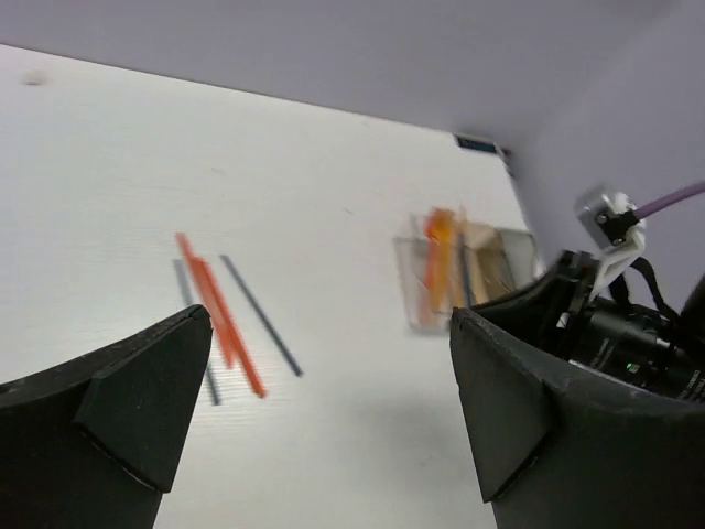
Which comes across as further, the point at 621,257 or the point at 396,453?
the point at 396,453

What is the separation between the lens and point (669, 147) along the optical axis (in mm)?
676

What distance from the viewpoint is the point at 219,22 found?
612 mm

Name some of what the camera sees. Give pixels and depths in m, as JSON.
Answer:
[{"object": "containers", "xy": [462, 265], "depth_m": 0.676}, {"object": "loose utensils", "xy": [220, 320], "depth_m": 0.539}]

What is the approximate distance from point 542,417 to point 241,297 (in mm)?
513

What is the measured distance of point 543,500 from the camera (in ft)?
0.261

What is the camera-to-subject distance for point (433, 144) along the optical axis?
847 millimetres

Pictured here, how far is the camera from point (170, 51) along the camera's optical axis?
640mm

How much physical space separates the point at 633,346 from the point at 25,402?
35.2 centimetres

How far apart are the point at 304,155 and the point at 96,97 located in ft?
1.018

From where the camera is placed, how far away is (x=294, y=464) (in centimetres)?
49.9

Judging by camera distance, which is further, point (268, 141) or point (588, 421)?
point (268, 141)

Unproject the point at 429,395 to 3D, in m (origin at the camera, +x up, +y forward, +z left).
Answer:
(-0.177, 0.605, -0.119)

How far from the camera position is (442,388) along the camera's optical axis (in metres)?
0.617

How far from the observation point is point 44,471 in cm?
6.9

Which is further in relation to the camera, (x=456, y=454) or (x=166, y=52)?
(x=166, y=52)

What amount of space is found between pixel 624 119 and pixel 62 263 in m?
0.887

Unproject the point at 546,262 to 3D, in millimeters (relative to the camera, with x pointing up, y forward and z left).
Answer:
(12, 881, -415)
